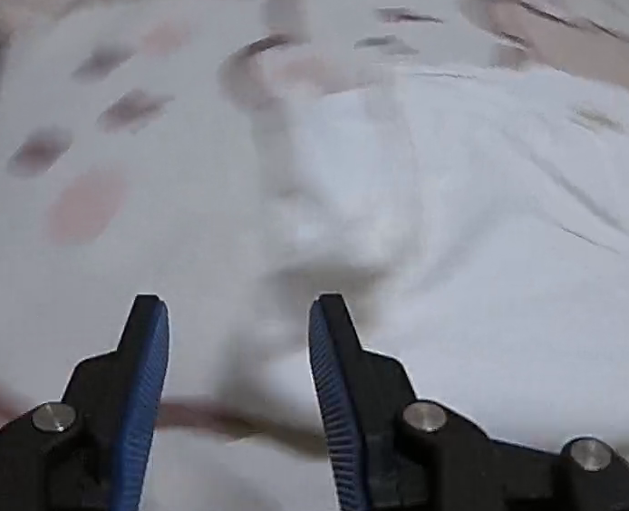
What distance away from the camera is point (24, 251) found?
206mm

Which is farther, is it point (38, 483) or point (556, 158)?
point (556, 158)

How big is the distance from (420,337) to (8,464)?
0.168 m

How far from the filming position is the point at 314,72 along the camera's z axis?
0.321m

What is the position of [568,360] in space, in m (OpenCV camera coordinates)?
(0.106, 0.046, 0.211)

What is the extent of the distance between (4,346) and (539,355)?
8.03 inches

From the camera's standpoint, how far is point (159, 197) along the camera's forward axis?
239 millimetres

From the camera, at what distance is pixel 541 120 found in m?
0.322

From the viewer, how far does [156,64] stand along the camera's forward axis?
304 mm

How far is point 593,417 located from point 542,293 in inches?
2.44

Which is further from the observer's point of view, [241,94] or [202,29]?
[202,29]

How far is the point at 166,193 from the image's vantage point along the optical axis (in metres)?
0.240

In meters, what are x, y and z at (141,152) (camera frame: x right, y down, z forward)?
(-0.083, -0.049, 0.256)

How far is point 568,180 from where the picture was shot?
11.36 inches

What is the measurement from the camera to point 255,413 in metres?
0.181

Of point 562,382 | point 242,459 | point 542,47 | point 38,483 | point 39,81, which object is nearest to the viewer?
point 38,483

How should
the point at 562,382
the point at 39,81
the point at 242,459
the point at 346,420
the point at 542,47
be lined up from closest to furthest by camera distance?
the point at 346,420 < the point at 242,459 < the point at 562,382 < the point at 39,81 < the point at 542,47

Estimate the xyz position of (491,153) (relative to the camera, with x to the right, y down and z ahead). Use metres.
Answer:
(0.099, -0.053, 0.294)

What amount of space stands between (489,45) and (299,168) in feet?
0.696

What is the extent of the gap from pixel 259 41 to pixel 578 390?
27.4cm

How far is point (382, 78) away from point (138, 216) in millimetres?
179

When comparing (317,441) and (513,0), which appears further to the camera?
(513,0)

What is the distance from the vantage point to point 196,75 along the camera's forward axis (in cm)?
30.2
